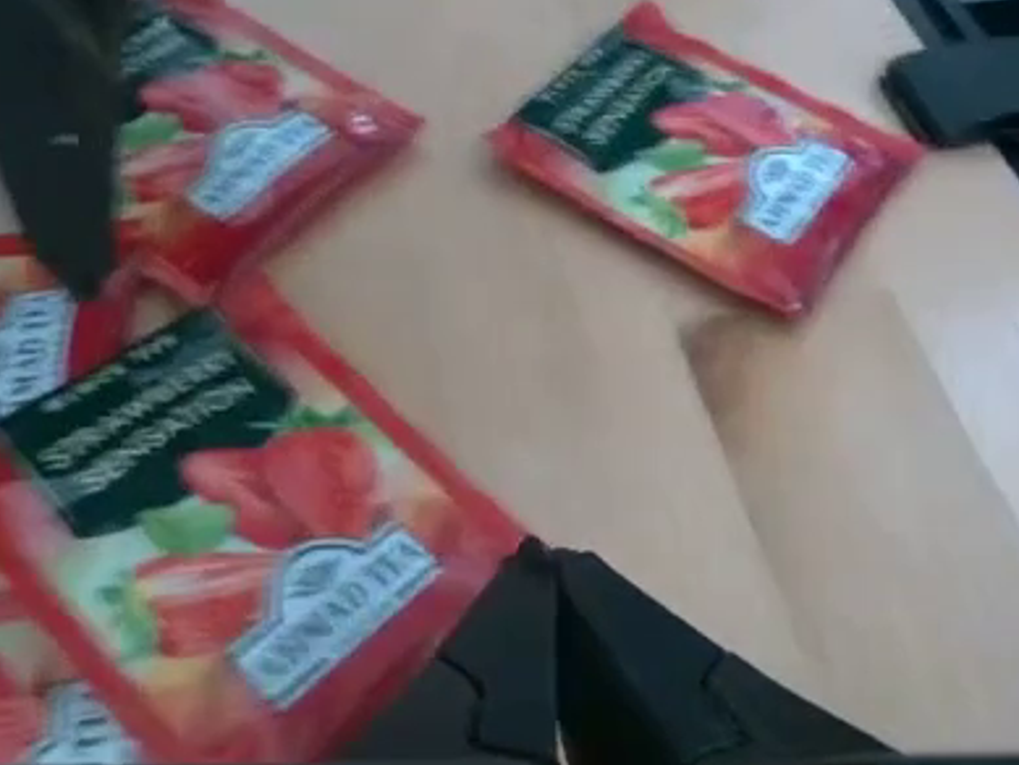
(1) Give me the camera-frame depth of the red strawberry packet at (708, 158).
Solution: Approx. 17.9 cm
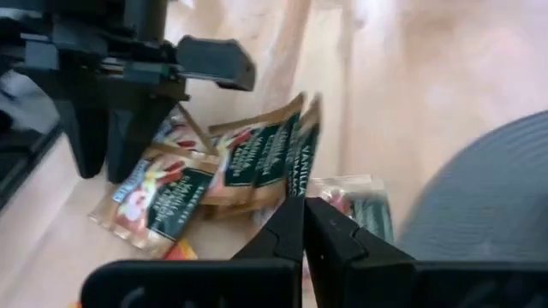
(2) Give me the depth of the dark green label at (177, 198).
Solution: Approx. 17.4 cm
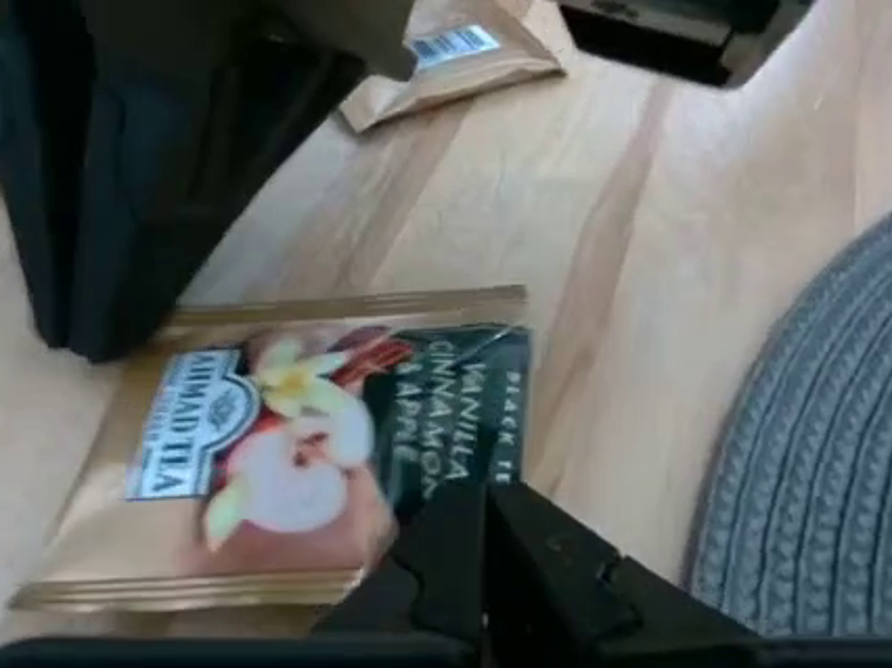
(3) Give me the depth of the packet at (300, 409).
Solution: Approx. 11.6 cm
